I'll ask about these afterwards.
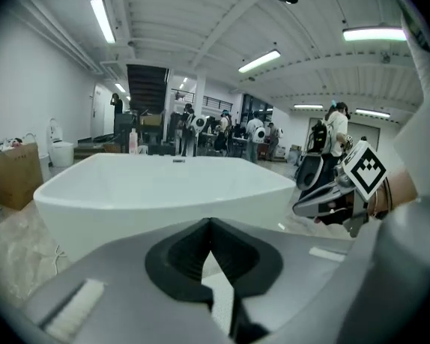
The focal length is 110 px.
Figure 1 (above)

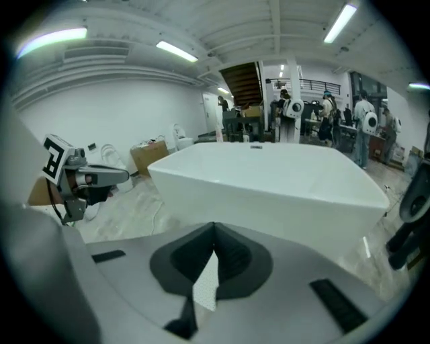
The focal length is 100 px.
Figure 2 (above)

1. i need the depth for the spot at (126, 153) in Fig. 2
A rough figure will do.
2.0m
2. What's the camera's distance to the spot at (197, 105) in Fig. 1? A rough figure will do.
3.2m
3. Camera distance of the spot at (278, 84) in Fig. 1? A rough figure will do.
3.1m
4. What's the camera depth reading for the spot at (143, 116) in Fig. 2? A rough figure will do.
2.2m
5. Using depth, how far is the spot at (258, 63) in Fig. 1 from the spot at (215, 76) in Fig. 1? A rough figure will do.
1.7m
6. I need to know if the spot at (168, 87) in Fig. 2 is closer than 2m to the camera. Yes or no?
no
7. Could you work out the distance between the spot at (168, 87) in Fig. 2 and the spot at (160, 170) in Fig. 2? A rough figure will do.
3.7m
